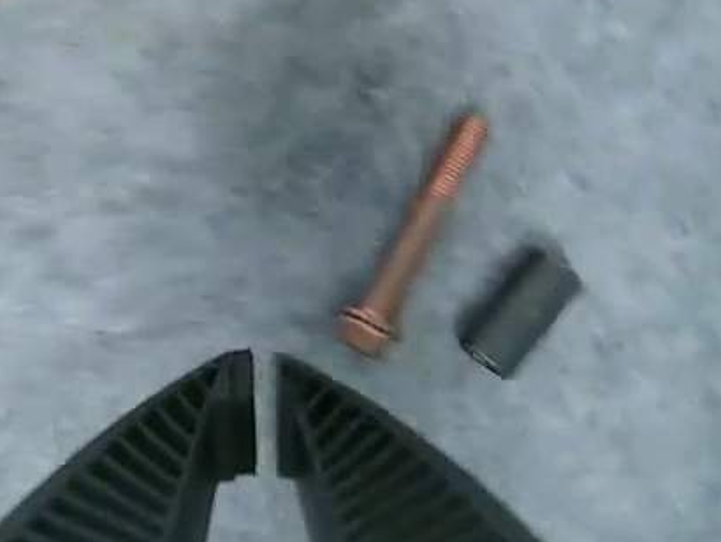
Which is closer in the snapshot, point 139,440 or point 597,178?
point 139,440

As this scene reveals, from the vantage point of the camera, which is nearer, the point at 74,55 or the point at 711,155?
the point at 74,55

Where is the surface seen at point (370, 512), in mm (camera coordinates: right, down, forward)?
(1, 28, 93)

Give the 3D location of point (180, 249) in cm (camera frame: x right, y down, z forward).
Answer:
(-5.1, -0.6, 22.4)

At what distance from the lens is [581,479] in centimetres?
23.6

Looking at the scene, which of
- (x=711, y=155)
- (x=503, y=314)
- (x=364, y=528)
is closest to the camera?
(x=364, y=528)

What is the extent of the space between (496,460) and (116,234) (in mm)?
126

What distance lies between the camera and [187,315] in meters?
0.22

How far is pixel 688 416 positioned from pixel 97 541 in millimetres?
197

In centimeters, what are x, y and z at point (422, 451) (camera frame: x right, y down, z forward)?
(0.8, 2.3, 10.5)

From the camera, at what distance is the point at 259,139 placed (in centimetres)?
22.7

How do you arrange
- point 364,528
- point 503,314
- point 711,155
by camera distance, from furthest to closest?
point 711,155 > point 503,314 > point 364,528

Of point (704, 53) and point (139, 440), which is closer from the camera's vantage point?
point (139, 440)

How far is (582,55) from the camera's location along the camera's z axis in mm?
239

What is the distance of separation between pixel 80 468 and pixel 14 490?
13.9 cm

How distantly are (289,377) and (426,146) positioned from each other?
12.4 centimetres

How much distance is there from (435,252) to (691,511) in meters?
0.10

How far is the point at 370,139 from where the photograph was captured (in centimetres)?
23.1

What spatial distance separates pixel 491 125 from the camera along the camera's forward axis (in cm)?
23.5

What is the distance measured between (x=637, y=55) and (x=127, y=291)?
16.5 cm

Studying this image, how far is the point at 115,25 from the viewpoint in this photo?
0.22m

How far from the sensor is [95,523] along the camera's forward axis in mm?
89

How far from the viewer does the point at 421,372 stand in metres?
0.23
